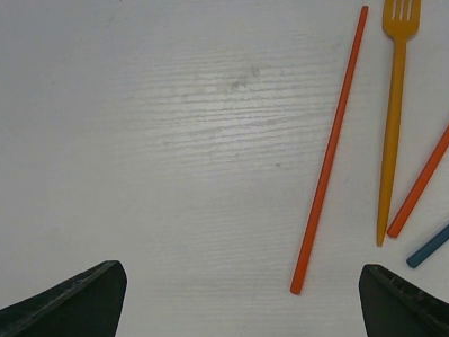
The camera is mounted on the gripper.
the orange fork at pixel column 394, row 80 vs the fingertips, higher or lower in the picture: higher
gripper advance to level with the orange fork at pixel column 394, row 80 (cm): 16.1
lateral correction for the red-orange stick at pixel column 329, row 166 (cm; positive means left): -5.0
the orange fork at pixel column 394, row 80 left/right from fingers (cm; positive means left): -9.0
